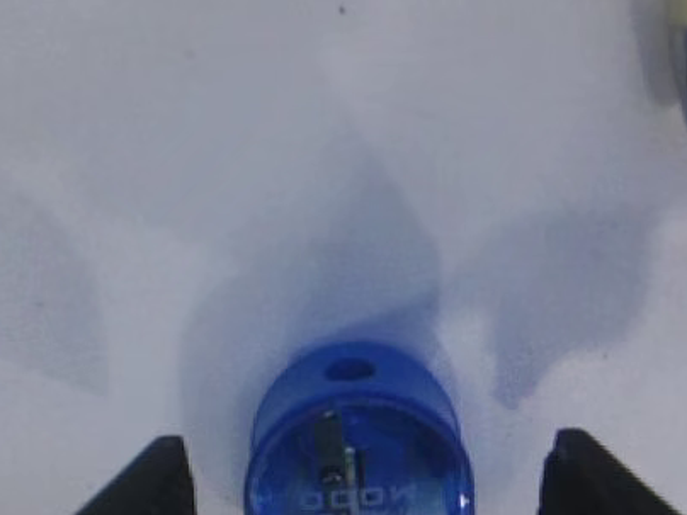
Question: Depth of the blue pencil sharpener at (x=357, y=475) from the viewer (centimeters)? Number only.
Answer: 12.6

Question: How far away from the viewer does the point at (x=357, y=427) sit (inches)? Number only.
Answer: 4.9

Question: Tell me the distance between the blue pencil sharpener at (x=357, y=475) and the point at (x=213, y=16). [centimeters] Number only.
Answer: 7.1

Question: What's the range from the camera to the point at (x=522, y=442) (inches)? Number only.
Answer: 5.7

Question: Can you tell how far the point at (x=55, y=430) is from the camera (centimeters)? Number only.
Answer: 14.3

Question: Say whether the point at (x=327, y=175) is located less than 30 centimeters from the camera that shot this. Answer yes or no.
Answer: Yes

